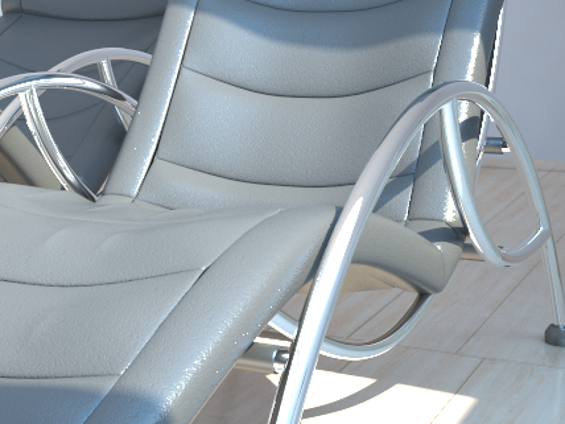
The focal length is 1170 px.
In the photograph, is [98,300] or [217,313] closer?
[217,313]

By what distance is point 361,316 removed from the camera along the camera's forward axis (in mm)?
2910

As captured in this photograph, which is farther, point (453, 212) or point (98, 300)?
point (453, 212)

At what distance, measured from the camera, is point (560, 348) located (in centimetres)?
268

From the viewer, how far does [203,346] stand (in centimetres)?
120

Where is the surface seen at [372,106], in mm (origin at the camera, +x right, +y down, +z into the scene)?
(164, -194, 2167)

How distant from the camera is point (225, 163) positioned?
2.23 m

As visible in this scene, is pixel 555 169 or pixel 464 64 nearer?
pixel 464 64

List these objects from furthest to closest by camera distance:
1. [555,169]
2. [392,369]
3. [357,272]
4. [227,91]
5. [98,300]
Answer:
[555,169] > [392,369] > [227,91] > [357,272] > [98,300]

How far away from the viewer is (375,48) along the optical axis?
7.30ft

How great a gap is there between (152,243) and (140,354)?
235 mm

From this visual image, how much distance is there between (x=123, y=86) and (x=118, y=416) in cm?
191

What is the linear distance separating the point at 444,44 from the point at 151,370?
1151 mm

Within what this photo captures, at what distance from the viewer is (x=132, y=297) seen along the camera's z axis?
4.27 ft

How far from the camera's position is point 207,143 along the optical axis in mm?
2254

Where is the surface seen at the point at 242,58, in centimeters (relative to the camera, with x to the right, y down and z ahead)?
(-8, -30, 232)

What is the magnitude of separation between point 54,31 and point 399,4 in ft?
4.63

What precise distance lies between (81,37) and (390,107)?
141 cm

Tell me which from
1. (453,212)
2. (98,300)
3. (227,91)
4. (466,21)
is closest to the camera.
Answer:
(98,300)

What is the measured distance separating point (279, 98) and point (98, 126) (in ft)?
2.40

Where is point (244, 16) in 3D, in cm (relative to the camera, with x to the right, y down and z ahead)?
(-7, -40, 236)

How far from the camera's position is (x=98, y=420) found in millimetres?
1129

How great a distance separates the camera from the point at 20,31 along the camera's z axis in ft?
11.0
